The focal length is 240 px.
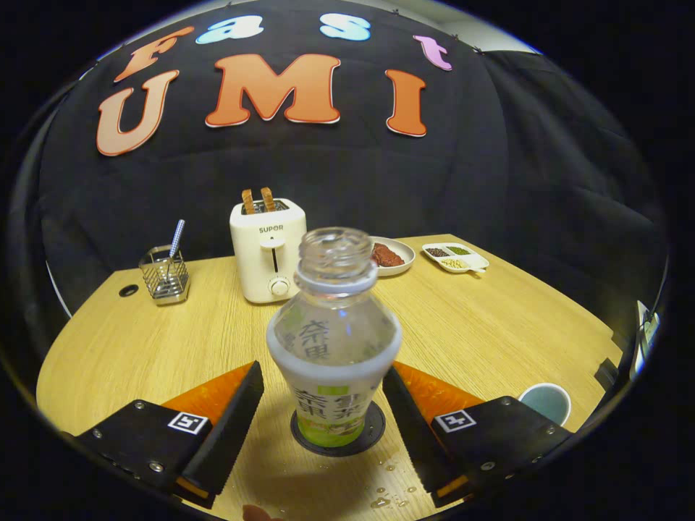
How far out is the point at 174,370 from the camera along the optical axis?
0.212 m

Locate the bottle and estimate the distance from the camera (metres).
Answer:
(334, 339), 0.088 metres

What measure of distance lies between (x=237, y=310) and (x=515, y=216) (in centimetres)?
133.1

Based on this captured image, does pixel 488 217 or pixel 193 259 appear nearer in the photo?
pixel 193 259

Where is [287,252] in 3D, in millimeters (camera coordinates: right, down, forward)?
(-89, -13, 342)

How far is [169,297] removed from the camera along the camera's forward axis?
0.335 metres

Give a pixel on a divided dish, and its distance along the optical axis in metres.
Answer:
(455, 257), 0.577 metres

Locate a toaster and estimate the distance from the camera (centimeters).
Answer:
(266, 250), 32.6 centimeters

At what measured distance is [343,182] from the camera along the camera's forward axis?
0.639 m

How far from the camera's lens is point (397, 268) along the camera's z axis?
1.601ft

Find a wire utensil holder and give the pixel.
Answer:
[164, 275]

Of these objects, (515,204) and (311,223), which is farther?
(515,204)

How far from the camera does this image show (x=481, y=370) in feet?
0.821

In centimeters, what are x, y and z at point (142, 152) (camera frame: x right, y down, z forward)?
(-50.8, -33.2, 36.5)

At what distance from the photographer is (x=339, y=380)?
0.280ft

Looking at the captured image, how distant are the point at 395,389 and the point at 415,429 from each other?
36mm

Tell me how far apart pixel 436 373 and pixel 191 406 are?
27.5cm

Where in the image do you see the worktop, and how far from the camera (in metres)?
(143, 347), 0.231 metres

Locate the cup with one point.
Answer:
(545,402)

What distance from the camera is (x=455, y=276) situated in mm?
507

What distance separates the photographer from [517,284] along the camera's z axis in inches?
18.66

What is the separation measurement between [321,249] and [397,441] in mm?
230
